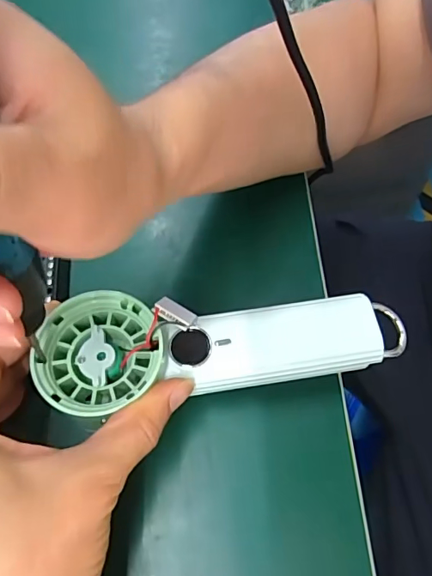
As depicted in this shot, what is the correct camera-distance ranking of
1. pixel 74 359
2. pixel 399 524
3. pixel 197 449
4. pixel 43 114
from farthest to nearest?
pixel 399 524
pixel 197 449
pixel 74 359
pixel 43 114

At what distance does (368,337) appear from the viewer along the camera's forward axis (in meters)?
0.250

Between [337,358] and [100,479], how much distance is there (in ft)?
0.424

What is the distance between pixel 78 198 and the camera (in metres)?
0.127

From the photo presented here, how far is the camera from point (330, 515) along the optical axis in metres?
0.248

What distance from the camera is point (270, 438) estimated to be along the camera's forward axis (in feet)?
0.889

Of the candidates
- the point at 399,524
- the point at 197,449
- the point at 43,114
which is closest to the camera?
the point at 43,114

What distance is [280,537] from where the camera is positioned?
242 millimetres

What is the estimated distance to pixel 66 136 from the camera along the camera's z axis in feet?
0.421

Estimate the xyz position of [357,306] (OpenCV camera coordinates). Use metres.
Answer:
(0.077, 0.010, 0.258)

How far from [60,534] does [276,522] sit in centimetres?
11.7

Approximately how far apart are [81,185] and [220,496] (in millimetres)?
191

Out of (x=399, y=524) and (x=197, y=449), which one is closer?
(x=197, y=449)

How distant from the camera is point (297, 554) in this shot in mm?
237

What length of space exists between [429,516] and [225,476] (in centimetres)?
22.9

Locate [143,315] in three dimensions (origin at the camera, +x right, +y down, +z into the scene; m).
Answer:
(-0.036, 0.014, 0.241)

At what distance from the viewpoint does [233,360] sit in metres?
0.244

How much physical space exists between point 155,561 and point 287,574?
2.57 inches

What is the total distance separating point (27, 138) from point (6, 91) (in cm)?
1.9

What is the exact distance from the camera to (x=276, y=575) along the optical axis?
0.759 ft

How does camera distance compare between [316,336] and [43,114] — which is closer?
[43,114]

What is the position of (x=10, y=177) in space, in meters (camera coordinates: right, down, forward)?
(-0.047, -0.025, 0.108)
